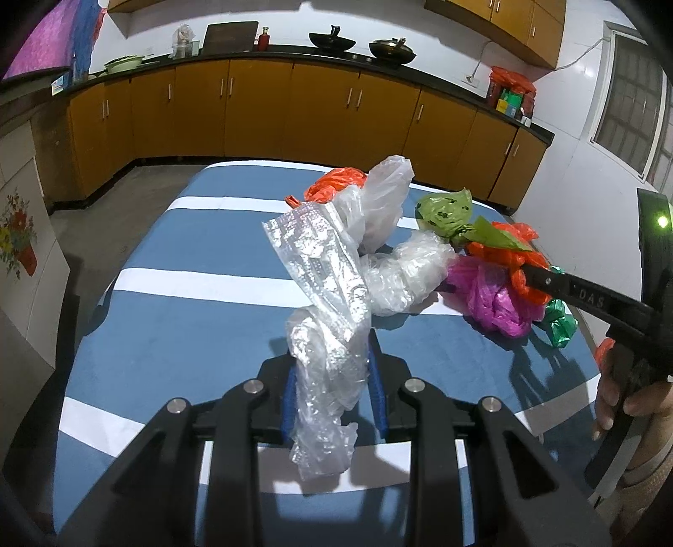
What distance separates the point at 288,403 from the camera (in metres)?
0.074

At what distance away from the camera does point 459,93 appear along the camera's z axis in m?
1.179

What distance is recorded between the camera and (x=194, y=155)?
4.729 ft

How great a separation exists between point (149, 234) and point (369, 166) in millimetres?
1554

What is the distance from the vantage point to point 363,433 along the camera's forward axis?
0.134 metres

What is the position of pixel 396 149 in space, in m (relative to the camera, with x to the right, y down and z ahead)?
(0.390, -0.797, 1.475)

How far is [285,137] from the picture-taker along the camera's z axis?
139.7cm

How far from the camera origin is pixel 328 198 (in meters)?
0.240

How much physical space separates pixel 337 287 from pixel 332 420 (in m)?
0.055

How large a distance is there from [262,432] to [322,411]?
0.035 metres

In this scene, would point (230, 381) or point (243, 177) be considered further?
point (243, 177)

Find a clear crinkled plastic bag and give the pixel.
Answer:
[324,319]

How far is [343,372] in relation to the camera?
9.6 cm

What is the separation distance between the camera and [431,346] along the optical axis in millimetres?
189

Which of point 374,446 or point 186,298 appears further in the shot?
point 186,298

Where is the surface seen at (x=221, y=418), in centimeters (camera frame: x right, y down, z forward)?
(-3.2, 4.0, 5.9)

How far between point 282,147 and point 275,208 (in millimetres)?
1383

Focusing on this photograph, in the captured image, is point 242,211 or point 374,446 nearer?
point 374,446
